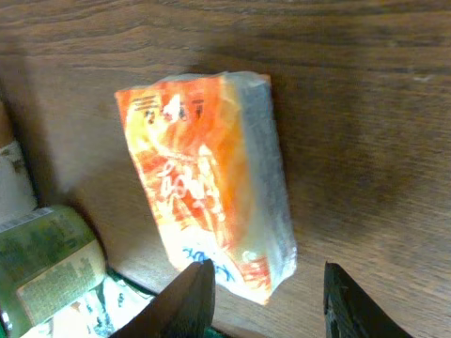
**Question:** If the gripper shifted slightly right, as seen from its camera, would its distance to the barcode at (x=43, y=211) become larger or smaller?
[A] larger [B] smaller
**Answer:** [A] larger

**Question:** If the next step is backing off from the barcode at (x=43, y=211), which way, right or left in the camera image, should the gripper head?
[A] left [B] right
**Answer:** [B] right

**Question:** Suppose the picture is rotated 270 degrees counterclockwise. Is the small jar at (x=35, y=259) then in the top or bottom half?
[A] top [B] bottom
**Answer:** [A] top

